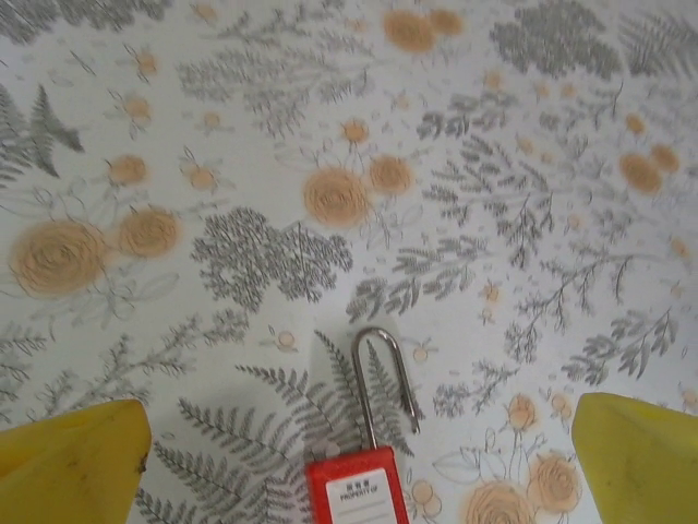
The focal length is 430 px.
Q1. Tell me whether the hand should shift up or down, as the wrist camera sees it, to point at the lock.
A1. Down.

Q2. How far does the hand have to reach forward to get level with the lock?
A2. 5.0 cm.

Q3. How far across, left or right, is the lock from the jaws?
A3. 0.1 cm to the left.

